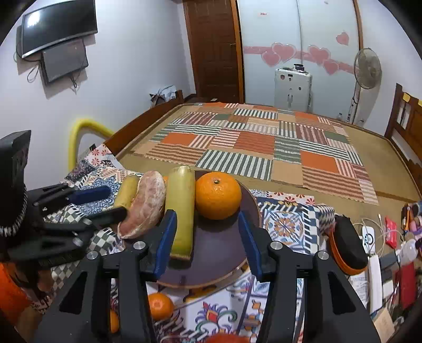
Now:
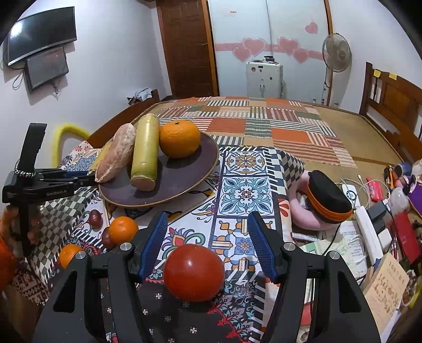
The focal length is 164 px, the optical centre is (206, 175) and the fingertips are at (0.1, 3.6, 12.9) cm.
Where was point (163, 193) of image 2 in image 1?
[198, 267]
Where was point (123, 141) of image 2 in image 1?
[151, 201]
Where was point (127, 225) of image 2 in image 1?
[163, 306]
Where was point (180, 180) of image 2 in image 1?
[216, 255]
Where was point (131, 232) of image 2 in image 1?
[166, 311]
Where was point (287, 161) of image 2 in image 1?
[321, 219]
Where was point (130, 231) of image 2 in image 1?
[165, 310]
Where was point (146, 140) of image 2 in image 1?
[180, 208]
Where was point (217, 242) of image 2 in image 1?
[247, 320]
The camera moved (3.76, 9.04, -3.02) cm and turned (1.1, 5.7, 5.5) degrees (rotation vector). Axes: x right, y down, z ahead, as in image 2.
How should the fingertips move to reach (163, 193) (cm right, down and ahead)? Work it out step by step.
In image 1: (198, 267)
Lens distortion: too large to triangulate
Depth ≈ 19.9 cm
Right of the camera = (x − centre x) × depth / focal length = (163 − 206) × 19.9 / 164 = -5.2 cm
Down from the camera = (y − centre y) × depth / focal length = (193 − 175) × 19.9 / 164 = 2.2 cm
Offset = (right, down, depth) − fingertips = (-5.2, 2.2, 19.9) − (0.1, 3.6, 12.9) = (-5.3, -1.4, 7.0) cm
If I closed now, would that point be between the fingertips? no
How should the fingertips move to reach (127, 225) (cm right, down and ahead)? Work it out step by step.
In image 1: (163, 306)
Lens distortion: too large to triangulate
Depth ≈ 14.8 cm
Right of the camera ≈ -8.0 cm
Down from the camera ≈ 5.1 cm
Offset = (right, down, depth) − fingertips = (-8.0, 5.1, 14.8) − (0.1, 3.6, 12.9) = (-8.1, 1.5, 1.9) cm
If I closed now, would that point be between the fingertips? no
